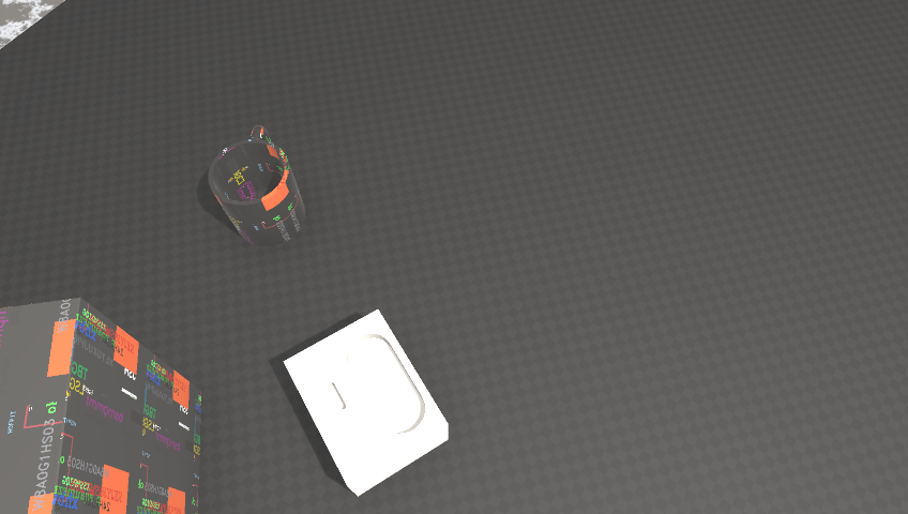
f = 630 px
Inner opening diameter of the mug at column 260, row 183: 63 millimetres
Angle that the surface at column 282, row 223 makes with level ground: 89 deg
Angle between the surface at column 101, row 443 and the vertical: 0 deg
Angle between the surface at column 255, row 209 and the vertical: 1 deg
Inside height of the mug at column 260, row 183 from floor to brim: 71 millimetres
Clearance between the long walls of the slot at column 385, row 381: 37 millimetres
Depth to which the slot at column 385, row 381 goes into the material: 11 millimetres
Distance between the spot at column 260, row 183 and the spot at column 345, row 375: 239 millimetres
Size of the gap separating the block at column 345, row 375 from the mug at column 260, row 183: 133 millimetres
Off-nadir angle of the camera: 27 deg
